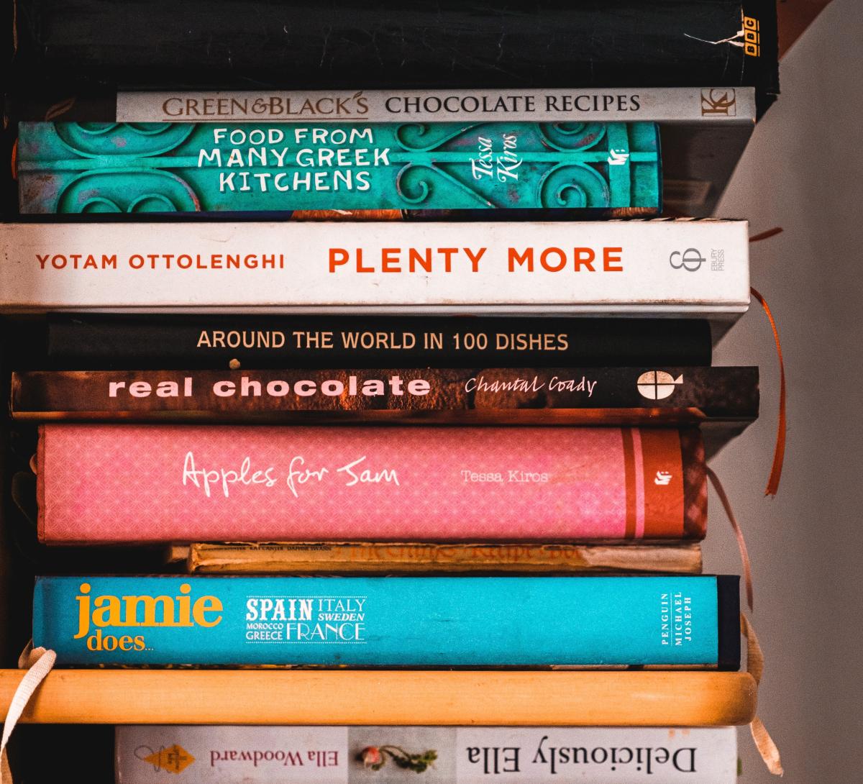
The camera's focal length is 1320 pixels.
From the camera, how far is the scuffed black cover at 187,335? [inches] 18.9 inches, roughly.
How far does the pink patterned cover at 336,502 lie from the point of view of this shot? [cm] That's 47.7 centimetres.
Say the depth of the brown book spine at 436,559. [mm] 485 millimetres, roughly.
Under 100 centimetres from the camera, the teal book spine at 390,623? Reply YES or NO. YES
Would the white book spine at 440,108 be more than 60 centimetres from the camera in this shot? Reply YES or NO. NO
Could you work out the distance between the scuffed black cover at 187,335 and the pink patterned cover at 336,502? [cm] Roughly 8.1 centimetres in a straight line.
